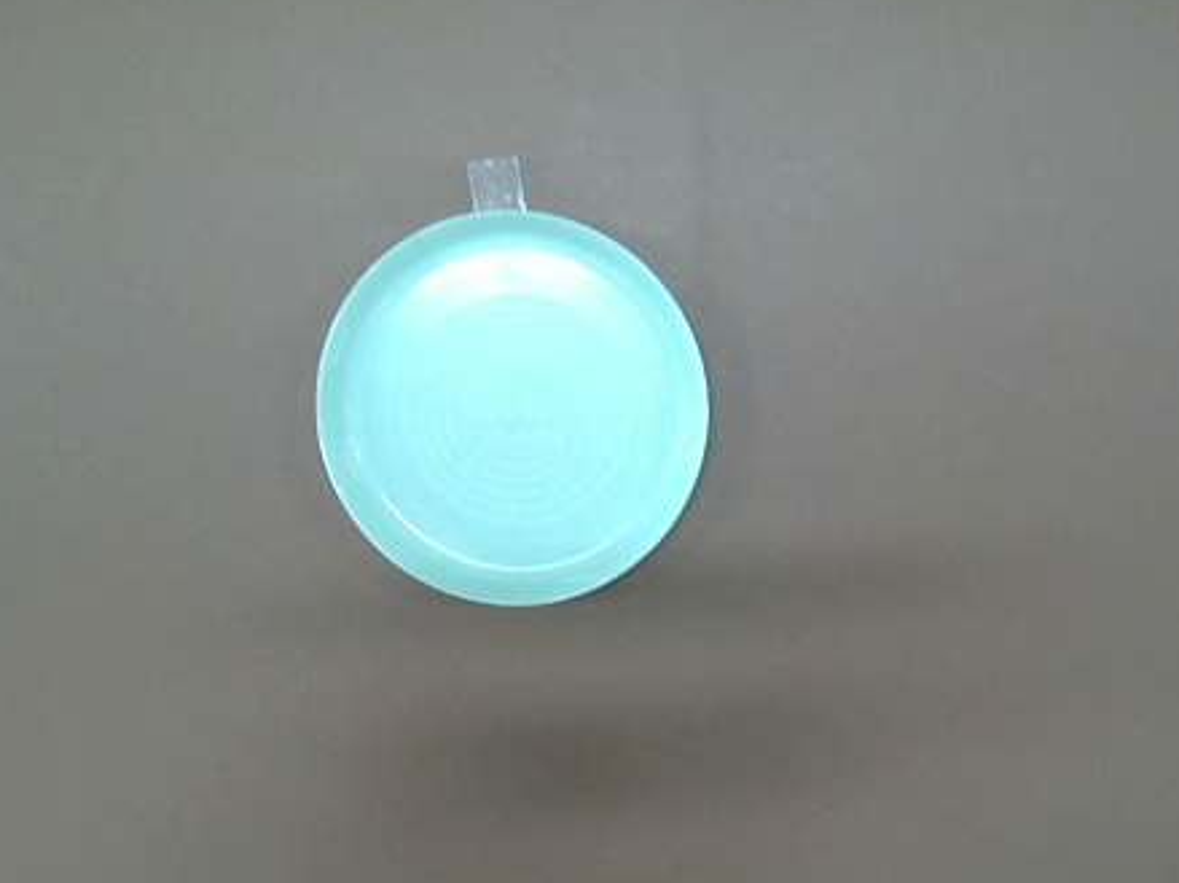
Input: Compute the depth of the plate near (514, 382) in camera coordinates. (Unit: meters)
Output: 0.499m or so.
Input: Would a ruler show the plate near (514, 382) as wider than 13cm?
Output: Yes
